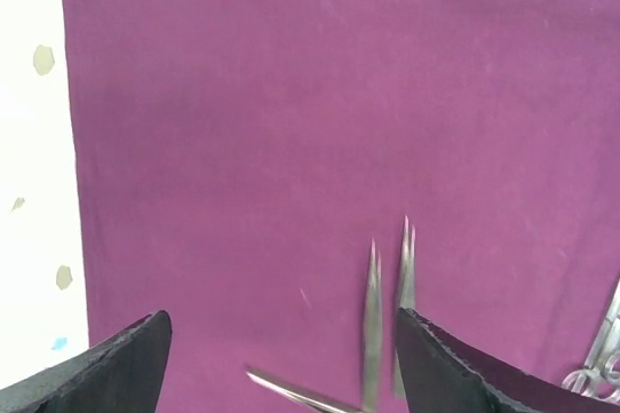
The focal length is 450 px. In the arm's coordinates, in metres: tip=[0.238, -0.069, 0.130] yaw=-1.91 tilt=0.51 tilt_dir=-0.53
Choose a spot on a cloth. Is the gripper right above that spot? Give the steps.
Cloth: pixel (269, 110)
Spot straight below the gripper: (269, 215)
Error right in the image ≈ 0.002 m
Error up in the image ≈ 0.059 m
Image right, in the arm's axes = (cos(yaw), sin(yaw)) = (cos(-1.91), sin(-1.91)) = (-0.333, -0.943)
Image up, in the arm's axes = (-sin(yaw), cos(yaw)) = (0.943, -0.333)
Move = error right × image right + error up × image up = 0.002 × (-0.333, -0.943) + 0.059 × (0.943, -0.333) = (0.055, -0.022) m
Goal = tip + move = (0.238, -0.069) + (0.055, -0.022) = (0.293, -0.091) m
Length of the move = √(0.055² + (-0.022)²) = 0.059 m
Lined up (within 0.02 m)? 0.059 ≥ 0.02, so no
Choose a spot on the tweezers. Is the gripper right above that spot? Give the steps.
Tweezers: pixel (406, 277)
Spot straight below the gripper: (269, 215)
Error right in the image ≈ 0.086 m
Error up in the image ≈ -0.043 m
Image right, in the arm's axes = (cos(yaw), sin(yaw)) = (cos(-1.91), sin(-1.91)) = (-0.333, -0.943)
Image up, in the arm's axes = (-sin(yaw), cos(yaw)) = (0.943, -0.333)
Move = error right × image right + error up × image up = 0.086 × (-0.333, -0.943) + (-0.043) × (0.943, -0.333) = (-0.069, -0.067) m
Goal = tip + move = (0.238, -0.069) + (-0.069, -0.067) = (0.169, -0.136) m
Length of the move = √((-0.069)² + (-0.067)²) = 0.096 m
Lined up (within 0.02 m)? 0.096 ≥ 0.02, so no
